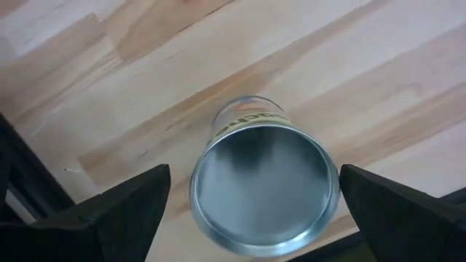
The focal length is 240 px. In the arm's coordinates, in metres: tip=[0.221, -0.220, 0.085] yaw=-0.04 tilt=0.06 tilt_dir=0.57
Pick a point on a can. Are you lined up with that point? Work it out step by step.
Can: pixel (263, 185)
Spot straight below the gripper: (256, 174)
Gap right in the image: about 0.003 m
Gap up in the image: about -0.006 m
Image right, in the arm's axes = (cos(yaw), sin(yaw)) = (cos(-0.04), sin(-0.04)) = (0.999, -0.040)
Image up, in the arm's axes = (-sin(yaw), cos(yaw)) = (0.040, 0.999)
Move = gap right * image right + gap up * image up = 0.003 * (0.999, -0.040) + (-0.006) * (0.040, 0.999) = (0.003, -0.006) m
New position = tip + move = (0.221, -0.220) + (0.003, -0.006) = (0.224, -0.226) m
Distance to move = sqrt(0.003^2 + (-0.006)^2) = 0.007 m
Lined up (within 0.02 m)? 0.007 < 0.02, so yes
